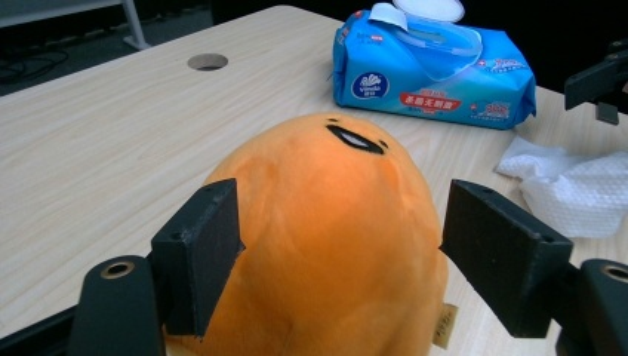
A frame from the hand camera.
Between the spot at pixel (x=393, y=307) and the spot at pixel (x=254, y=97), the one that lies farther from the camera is the spot at pixel (x=254, y=97).
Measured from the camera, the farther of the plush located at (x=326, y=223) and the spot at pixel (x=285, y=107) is the spot at pixel (x=285, y=107).
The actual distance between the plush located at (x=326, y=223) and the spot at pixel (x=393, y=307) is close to 45 mm.
